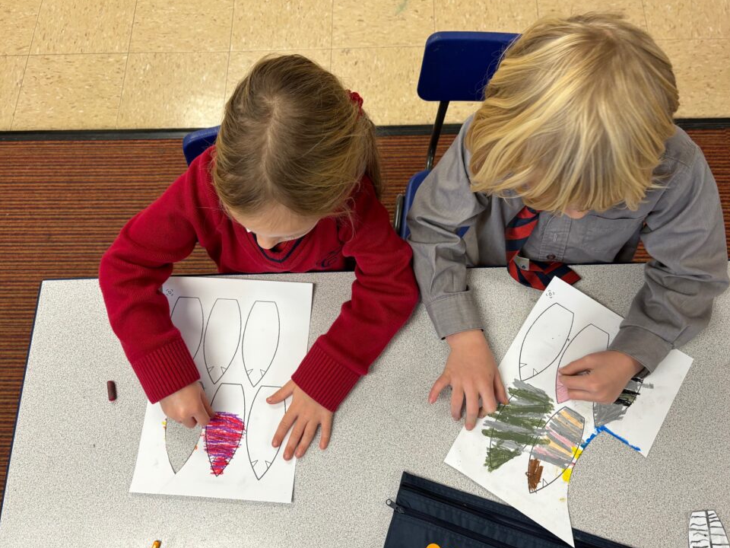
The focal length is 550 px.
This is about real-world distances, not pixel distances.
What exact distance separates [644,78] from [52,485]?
87 cm

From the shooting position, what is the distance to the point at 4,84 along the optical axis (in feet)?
5.93

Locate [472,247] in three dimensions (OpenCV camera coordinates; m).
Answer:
(0.18, -0.04, 0.90)

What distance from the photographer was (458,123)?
1.71 metres

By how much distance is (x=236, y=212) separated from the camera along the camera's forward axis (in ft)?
2.32

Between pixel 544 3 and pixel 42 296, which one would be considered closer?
pixel 42 296

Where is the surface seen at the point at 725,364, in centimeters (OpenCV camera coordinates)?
(51, 13, 78)

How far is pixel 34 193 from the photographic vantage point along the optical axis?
5.47 feet

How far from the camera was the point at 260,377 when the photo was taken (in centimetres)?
80

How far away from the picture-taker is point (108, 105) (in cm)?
177

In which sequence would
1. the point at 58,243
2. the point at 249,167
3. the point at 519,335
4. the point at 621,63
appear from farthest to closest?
1. the point at 58,243
2. the point at 519,335
3. the point at 249,167
4. the point at 621,63

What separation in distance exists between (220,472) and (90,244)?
111 cm

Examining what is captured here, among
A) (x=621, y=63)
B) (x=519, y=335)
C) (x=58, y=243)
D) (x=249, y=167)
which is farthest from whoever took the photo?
(x=58, y=243)

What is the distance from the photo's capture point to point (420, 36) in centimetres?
181

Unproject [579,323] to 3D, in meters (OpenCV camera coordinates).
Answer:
(0.32, 0.07, 0.82)

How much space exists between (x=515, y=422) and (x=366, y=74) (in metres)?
1.34

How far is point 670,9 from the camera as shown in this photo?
1.82m

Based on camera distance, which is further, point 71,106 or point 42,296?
point 71,106

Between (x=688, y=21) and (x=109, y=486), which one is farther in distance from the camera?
(x=688, y=21)

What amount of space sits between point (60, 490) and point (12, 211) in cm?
122

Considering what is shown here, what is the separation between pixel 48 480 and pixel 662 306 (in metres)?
0.88

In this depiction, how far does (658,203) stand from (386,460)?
1.71 feet

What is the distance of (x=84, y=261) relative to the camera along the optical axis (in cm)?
158
